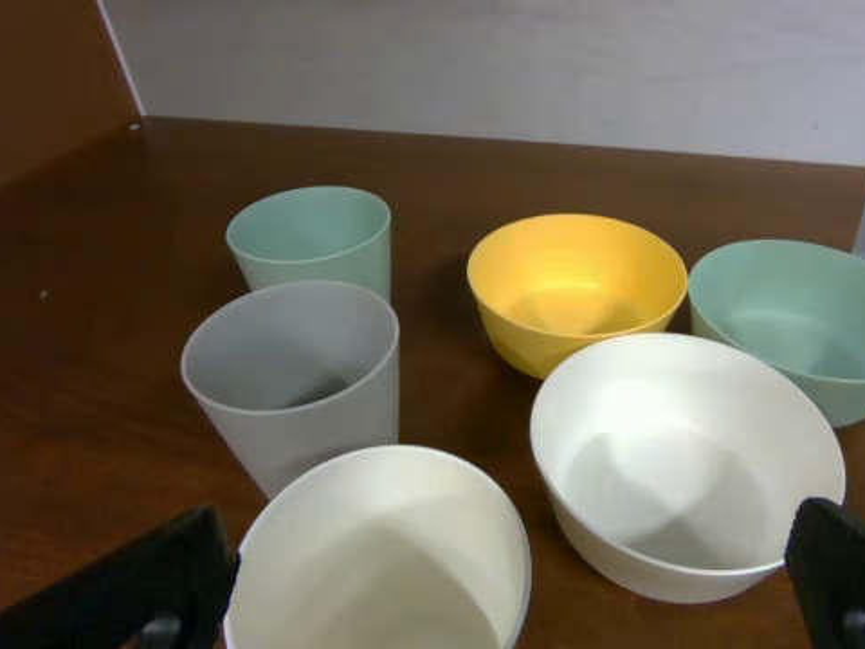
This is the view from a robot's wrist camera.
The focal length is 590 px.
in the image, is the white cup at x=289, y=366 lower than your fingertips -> No.
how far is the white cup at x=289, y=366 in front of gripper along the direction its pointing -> 15.5 centimetres.
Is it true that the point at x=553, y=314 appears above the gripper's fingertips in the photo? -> Yes.
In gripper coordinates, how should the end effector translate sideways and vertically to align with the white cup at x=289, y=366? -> Left: 10.2 centimetres and down: 5.9 centimetres.
